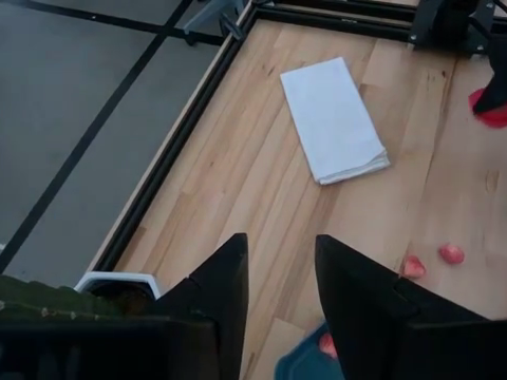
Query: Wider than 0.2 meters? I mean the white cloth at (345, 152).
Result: nope
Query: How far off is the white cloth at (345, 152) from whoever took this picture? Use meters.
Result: 0.530 meters from the camera.
